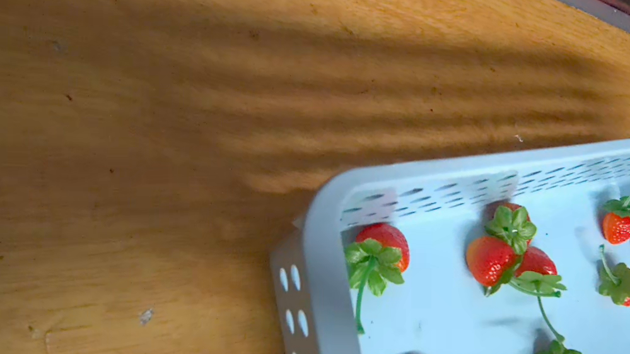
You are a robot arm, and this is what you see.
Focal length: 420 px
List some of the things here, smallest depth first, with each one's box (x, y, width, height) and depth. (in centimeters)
1. red strawberry: [354, 223, 56, 50], 19.7 cm
2. red strawberry: [466, 236, 50, 52], 23.2 cm
3. red strawberry: [518, 246, 39, 29], 24.2 cm

